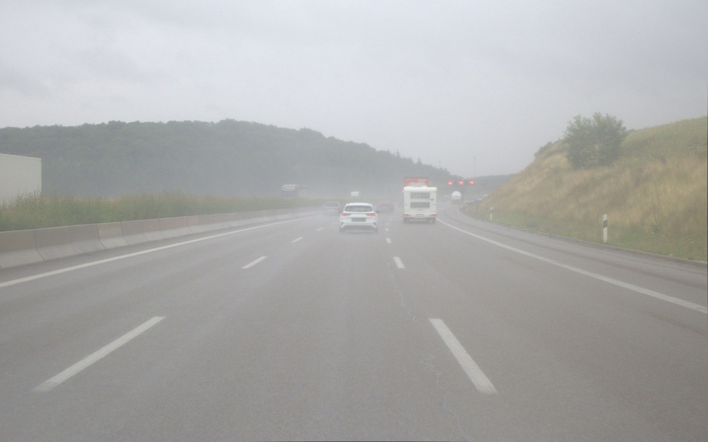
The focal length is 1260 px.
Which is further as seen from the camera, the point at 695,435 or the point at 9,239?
the point at 9,239

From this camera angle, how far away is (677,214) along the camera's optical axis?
4866cm

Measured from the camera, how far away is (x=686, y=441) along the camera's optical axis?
26.4ft

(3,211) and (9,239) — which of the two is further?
(3,211)

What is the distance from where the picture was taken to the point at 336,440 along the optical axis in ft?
26.0

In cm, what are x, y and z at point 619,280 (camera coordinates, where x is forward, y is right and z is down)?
(2418, 513, 122)

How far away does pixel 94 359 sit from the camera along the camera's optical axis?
39.3 feet

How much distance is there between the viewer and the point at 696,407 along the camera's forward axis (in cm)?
938

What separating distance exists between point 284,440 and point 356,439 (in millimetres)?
461

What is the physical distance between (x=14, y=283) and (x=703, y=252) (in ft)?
68.0

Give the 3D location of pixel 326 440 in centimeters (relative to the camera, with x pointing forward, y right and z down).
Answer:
(791, -16, 140)

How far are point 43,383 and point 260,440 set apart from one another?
317 centimetres

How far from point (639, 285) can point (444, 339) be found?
995 cm

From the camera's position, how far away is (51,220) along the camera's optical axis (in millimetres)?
31007

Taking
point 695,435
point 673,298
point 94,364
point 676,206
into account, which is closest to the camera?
point 695,435

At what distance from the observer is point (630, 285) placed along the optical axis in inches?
903

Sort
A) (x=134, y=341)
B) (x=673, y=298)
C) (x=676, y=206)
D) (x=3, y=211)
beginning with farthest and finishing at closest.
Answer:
(x=676, y=206) > (x=3, y=211) > (x=673, y=298) > (x=134, y=341)

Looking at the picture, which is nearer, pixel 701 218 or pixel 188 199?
pixel 701 218

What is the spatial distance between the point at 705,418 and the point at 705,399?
74 cm

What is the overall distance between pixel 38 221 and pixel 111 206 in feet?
33.7

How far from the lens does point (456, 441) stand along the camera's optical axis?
7.95 meters

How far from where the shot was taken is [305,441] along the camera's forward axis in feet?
25.9

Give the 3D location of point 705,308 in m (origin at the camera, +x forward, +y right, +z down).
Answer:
(17.92, 5.02, 1.30)
